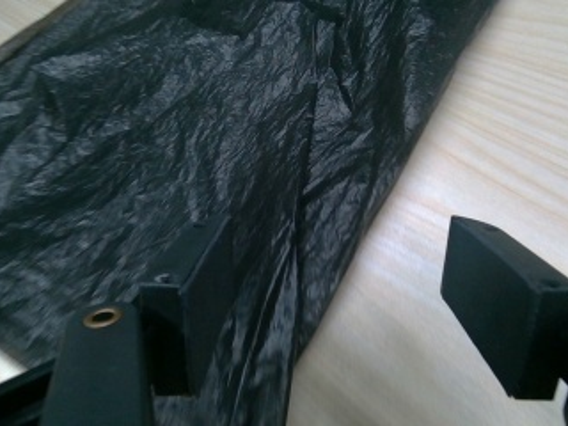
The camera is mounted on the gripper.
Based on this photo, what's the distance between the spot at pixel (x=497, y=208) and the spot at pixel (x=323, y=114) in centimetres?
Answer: 8.1 cm
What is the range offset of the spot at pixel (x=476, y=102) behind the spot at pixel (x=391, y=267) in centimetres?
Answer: 3.4 cm
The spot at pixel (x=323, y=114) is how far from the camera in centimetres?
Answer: 16.9 cm
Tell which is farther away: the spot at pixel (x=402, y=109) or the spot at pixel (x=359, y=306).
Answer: The spot at pixel (x=402, y=109)
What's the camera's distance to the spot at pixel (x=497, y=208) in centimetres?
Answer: 14.3 cm
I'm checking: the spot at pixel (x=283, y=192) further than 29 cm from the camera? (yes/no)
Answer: No
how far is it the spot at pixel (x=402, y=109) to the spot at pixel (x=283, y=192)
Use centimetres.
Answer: 6.5 cm
